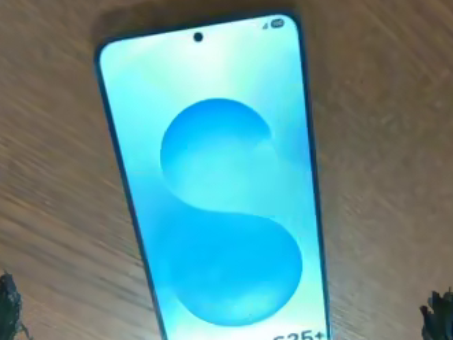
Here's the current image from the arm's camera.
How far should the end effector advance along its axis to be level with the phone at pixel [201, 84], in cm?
9 centimetres.

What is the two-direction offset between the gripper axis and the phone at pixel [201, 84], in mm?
Left 10 millimetres, up 24 millimetres.

